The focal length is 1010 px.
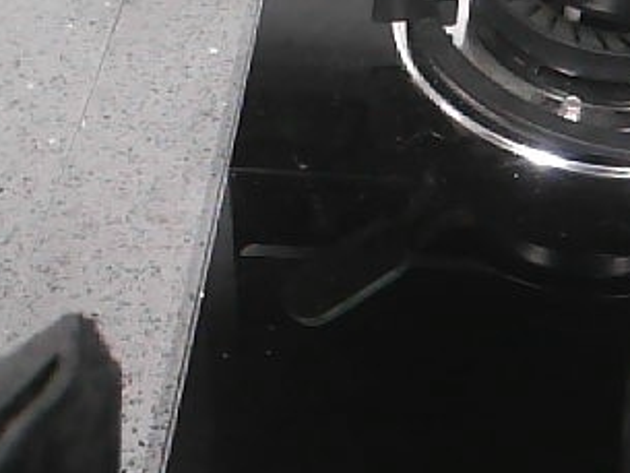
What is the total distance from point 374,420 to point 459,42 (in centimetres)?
17.1

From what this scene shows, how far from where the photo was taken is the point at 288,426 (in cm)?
31.7

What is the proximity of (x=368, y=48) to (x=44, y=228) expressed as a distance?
0.155 meters

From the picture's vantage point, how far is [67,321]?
108mm

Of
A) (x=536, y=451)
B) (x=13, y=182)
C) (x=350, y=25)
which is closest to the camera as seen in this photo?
(x=536, y=451)

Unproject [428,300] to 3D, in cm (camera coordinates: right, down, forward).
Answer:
(3.9, 2.2, 34.7)

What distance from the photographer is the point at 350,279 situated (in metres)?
0.352

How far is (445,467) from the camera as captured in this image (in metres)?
0.308

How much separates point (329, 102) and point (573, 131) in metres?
0.099

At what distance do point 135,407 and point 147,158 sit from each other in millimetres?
108

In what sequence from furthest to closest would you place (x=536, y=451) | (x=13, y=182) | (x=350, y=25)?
(x=350, y=25)
(x=13, y=182)
(x=536, y=451)

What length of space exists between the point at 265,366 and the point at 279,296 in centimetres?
2.8

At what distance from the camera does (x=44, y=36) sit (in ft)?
1.436

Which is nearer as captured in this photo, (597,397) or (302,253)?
(597,397)

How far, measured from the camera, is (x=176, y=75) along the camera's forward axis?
1.390 feet

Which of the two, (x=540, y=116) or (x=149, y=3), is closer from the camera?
(x=540, y=116)

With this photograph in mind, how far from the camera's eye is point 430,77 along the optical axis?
1.341ft

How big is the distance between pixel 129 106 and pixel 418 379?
0.549 ft

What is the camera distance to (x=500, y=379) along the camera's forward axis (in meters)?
0.327

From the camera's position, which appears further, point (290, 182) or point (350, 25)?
point (350, 25)

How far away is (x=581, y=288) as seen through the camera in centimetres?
35.0

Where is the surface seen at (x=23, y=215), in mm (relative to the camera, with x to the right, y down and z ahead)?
(-104, -8, 374)

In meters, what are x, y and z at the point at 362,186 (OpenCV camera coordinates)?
(0.018, -0.019, 0.381)
